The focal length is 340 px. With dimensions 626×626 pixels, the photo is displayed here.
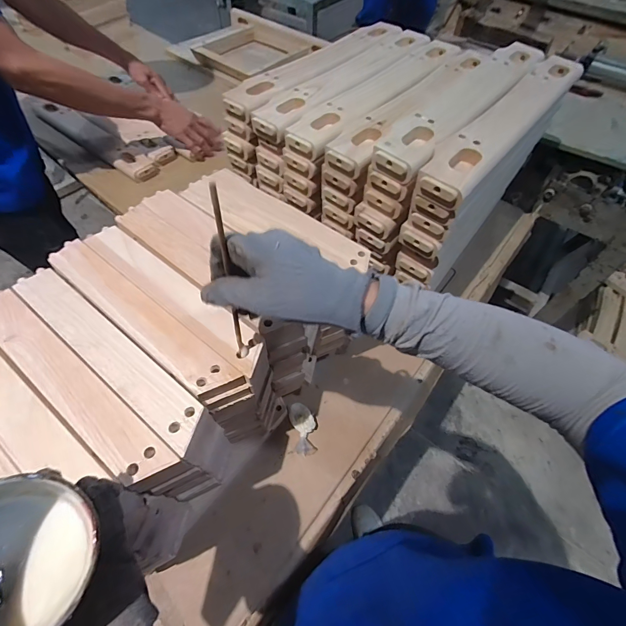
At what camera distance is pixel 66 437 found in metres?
0.307

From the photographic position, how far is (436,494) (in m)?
1.208

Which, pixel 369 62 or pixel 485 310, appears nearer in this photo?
pixel 485 310

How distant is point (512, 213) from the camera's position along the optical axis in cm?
83.9

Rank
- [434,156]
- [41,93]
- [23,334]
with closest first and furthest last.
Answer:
1. [23,334]
2. [434,156]
3. [41,93]

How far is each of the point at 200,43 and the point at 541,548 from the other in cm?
205.9

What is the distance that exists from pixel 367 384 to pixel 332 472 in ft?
0.518

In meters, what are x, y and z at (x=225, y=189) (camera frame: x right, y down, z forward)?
(-0.127, -0.179, 0.497)

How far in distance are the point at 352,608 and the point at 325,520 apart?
205mm

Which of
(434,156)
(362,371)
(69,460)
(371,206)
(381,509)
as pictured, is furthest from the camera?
(381,509)

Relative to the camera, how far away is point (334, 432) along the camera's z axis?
542 millimetres

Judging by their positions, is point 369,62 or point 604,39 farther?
point 604,39

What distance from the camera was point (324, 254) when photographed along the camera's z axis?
0.448 m

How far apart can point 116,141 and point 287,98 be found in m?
0.586

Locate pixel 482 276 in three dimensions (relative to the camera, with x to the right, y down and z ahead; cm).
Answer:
(36.0, -7.8, 72.4)

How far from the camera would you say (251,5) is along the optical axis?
206.7 cm

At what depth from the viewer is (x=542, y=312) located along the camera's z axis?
44.45 inches

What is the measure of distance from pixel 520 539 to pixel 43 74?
1.770m

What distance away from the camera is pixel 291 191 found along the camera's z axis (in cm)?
58.6

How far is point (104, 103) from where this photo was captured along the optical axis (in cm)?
74.3

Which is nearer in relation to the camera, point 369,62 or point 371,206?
point 371,206

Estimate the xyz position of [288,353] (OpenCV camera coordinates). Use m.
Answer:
(-0.030, 0.049, 0.417)

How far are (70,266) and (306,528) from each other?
18.05 inches
